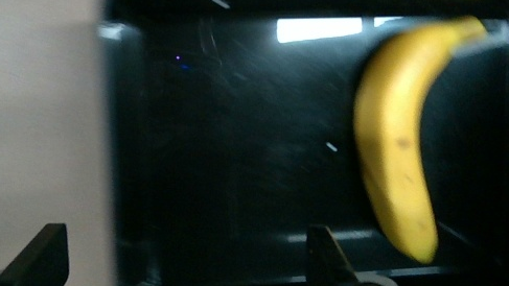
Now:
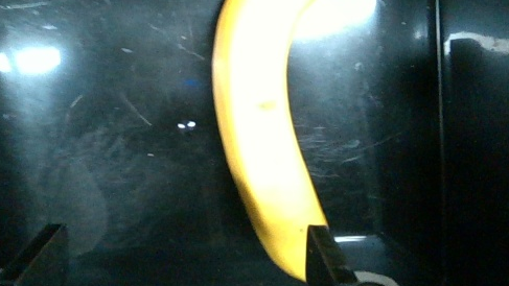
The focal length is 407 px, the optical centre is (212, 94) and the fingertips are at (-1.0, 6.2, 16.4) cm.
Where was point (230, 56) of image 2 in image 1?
[383, 111]
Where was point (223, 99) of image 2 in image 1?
[371, 137]
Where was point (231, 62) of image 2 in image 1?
[384, 115]
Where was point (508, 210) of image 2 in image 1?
out of view
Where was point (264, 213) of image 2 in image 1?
[399, 216]
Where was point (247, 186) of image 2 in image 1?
[387, 197]
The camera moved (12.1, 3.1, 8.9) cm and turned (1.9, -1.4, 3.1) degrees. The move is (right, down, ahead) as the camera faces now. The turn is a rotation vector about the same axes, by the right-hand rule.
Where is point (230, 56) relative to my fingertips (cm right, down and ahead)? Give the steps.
In image 1: (383, 111)
Lens distortion: small
Without the rotation = (383, 111) rotated by (-1.9, 1.4, -3.1) degrees = (396, 115)
Disparity in x = 396 - 230 = 166 px
Pixels from centre = 396 - 212 = 184 px
Depth = (focal length * move right - pixels from centre * move ahead) / disparity = (407 * 12.1 - 184 * 8.9) / 166 = (4924.7 - 1637.6) / 166 = 3287.1 / 166 = 19.8 cm
Right of the camera = (x - centre x) * depth / focal length = (230 - 212) * 19.8 / 407 = 0.9 cm
Down from the camera = (y - centre y) * depth / focal length = (56 - 94) * 19.8 / 407 = -1.8 cm
From the fingertips = (right, down, depth) - fingertips = (0.9, -1.8, 19.8) - (-1.0, 6.2, 16.4) = (1.9, -8.0, 3.4) cm
Is that point where the fingertips would close? no
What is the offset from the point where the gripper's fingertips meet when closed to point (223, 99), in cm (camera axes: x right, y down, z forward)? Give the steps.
In image 1: (371, 137)
Lens distortion: small
Without the rotation = (371, 137) rotated by (-1.9, 1.4, -3.1) degrees = (386, 142)
Disparity in x = 386 - 223 = 163 px
Pixels from centre = 386 - 212 = 174 px
Depth = (focal length * move right - pixels from centre * move ahead) / disparity = (407 * 12.1 - 174 * 8.9) / 163 = (4924.7 - 1548.6) / 163 = 3376.1 / 163 = 20.7 cm
Right of the camera = (x - centre x) * depth / focal length = (223 - 212) * 20.7 / 407 = 0.6 cm
Down from the camera = (y - centre y) * depth / focal length = (99 - 94) * 20.7 / 407 = 0.3 cm
From the fingertips = (right, down, depth) - fingertips = (0.6, 0.3, 20.7) - (-1.0, 6.2, 16.4) = (1.6, -5.9, 4.3) cm
Is that point where the fingertips would close? no
